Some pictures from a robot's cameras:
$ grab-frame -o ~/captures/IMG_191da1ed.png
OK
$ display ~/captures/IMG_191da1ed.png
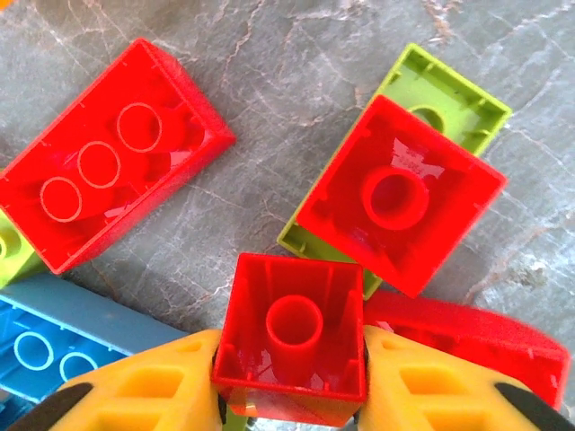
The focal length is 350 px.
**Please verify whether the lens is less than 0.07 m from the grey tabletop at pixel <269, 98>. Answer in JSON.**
{"result": false}

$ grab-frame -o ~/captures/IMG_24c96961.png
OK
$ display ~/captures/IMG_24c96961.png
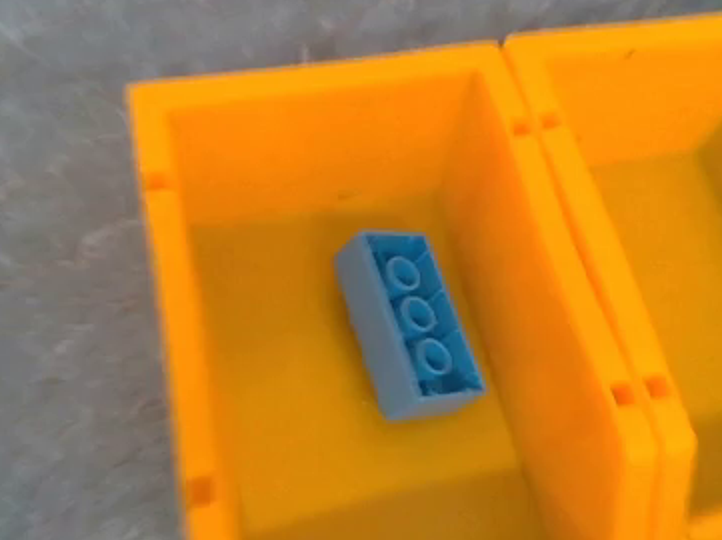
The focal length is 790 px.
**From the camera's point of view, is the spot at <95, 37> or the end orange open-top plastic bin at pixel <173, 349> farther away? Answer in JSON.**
{"result": "spot at <95, 37>"}

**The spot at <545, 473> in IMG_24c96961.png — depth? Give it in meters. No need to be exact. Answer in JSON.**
{"result_m": 0.26}

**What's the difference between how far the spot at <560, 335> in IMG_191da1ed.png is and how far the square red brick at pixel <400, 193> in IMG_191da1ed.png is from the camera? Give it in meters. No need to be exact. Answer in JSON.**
{"result_m": 0.03}

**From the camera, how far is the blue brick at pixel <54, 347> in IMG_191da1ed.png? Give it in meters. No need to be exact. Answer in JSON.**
{"result_m": 0.11}

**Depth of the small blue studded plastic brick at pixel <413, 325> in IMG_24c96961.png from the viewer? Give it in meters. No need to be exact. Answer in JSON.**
{"result_m": 0.25}

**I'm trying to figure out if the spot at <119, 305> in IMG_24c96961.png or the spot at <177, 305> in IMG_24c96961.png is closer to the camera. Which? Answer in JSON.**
{"result": "spot at <177, 305> in IMG_24c96961.png"}

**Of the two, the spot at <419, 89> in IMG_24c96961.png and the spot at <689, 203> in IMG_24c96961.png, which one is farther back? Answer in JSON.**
{"result": "spot at <689, 203> in IMG_24c96961.png"}

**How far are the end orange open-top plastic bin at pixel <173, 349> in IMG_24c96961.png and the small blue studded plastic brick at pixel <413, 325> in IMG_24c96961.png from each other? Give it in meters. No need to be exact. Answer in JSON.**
{"result_m": 0.08}

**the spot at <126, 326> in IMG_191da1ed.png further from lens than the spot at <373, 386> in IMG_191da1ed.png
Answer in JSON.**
{"result": true}

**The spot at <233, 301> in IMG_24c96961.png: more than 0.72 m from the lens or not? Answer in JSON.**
{"result": false}

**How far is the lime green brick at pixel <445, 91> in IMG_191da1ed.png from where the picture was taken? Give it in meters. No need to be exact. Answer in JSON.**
{"result_m": 0.10}

